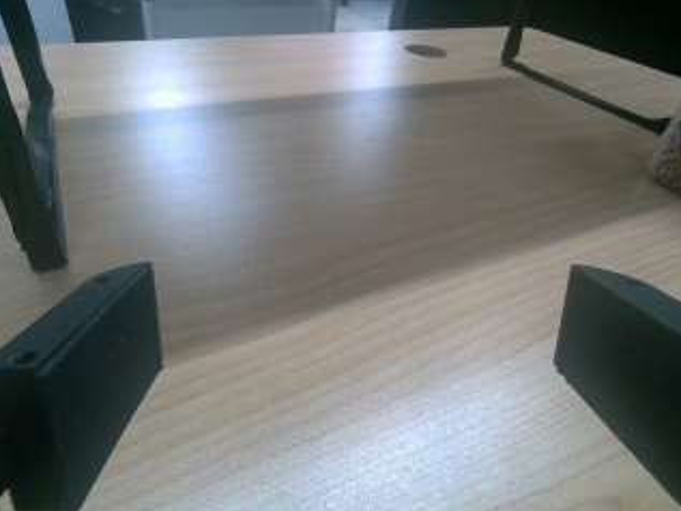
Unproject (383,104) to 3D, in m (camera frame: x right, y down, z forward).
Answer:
(0.038, -0.136, 0.420)

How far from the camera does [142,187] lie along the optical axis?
27.1cm

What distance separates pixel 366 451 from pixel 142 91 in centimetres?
36.6

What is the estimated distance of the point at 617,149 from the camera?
38.7 cm

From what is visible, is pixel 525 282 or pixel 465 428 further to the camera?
pixel 525 282

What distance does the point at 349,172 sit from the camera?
311mm

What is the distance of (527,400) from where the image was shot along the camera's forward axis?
18.1 centimetres

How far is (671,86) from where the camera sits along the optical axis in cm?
55.3

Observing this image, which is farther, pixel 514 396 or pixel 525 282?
pixel 525 282

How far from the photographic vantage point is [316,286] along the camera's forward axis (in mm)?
219

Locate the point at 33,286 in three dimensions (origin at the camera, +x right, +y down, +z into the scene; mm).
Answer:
(-137, 14, 200)

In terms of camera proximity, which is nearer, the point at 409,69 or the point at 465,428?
the point at 465,428

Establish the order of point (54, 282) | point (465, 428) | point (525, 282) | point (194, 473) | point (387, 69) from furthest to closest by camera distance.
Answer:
point (387, 69), point (525, 282), point (54, 282), point (465, 428), point (194, 473)

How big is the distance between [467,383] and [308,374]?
0.062 metres

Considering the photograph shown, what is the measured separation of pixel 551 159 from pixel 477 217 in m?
0.120

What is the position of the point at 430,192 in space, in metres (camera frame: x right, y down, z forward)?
(0.057, -0.041, 0.302)

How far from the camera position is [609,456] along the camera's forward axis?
0.544 feet

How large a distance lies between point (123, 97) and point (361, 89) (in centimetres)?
21.5

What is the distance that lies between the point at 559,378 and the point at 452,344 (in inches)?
1.71

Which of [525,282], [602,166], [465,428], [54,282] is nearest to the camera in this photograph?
[465,428]

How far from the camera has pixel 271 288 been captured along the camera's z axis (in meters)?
0.215

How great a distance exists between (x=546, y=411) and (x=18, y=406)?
172 mm

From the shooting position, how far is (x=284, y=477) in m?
0.146
